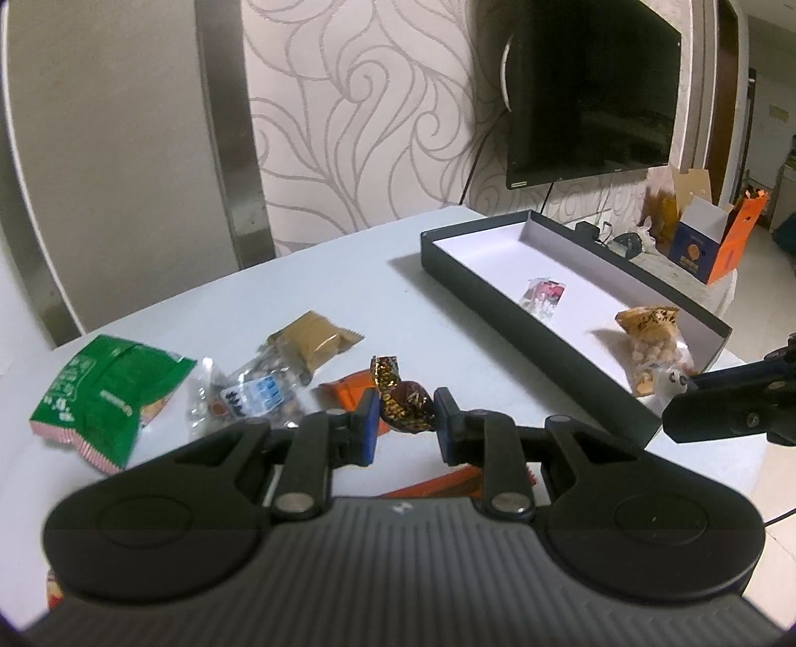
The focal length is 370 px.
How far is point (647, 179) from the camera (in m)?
1.188
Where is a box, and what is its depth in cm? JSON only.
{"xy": [487, 259], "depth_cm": 43.4}
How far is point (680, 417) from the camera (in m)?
0.104
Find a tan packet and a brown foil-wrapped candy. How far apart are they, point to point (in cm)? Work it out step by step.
Tan packet: at (313, 335), depth ~ 28.8 cm
Brown foil-wrapped candy: at (407, 407), depth ~ 15.2 cm
Offset in the image plane ~ 7.6 cm
Depth offset = 28.8 - 15.2 = 13.6 cm
Total distance = sqrt(offset in the image plane**2 + depth offset**2) = sqrt(7.6**2 + 13.6**2) = 15.6 cm
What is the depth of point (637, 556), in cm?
3.8
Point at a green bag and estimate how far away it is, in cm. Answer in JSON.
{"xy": [112, 389], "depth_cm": 19.6}
